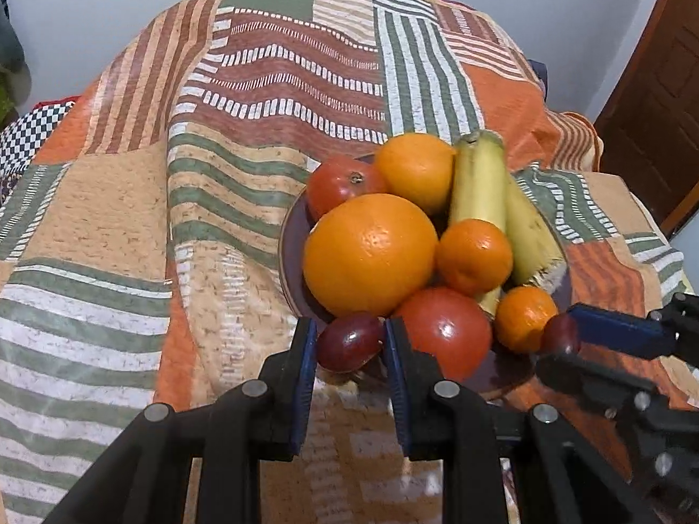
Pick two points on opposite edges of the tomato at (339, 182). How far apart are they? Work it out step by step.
True span ≈ 4.4 cm
Endpoints: (306, 196), (374, 168)
Apparent span = sqrt((374 - 306)^2 + (196 - 168)^2) = 74 px
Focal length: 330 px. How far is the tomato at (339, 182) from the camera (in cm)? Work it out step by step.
Depth = focal length * true span / apparent span = 330 * 4.4 / 74 = 19.6 cm
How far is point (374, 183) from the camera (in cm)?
19.1
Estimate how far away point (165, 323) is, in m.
0.164
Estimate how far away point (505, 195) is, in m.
0.180
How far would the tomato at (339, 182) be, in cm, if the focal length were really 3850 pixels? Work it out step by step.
Depth = focal length * true span / apparent span = 3850 * 4.4 / 74 = 228.9 cm
